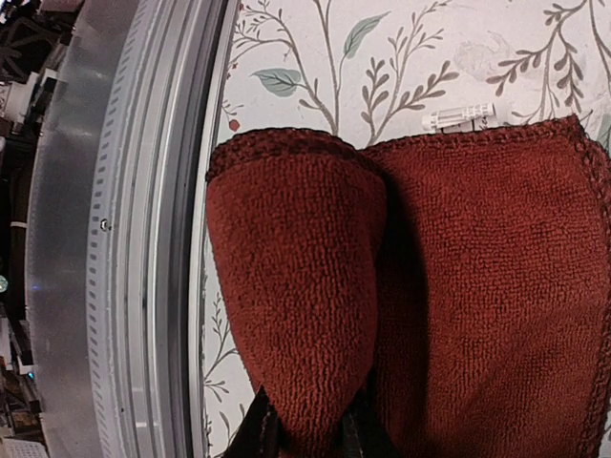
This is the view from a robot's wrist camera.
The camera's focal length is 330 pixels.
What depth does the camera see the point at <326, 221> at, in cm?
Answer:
7.8 centimeters
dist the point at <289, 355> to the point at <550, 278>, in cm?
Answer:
7.5 centimeters
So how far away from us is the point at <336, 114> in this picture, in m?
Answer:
0.127 meters
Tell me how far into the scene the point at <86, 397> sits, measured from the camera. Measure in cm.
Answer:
25.7 centimeters
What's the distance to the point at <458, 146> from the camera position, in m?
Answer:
0.094 meters
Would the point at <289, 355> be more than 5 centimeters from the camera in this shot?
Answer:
Yes
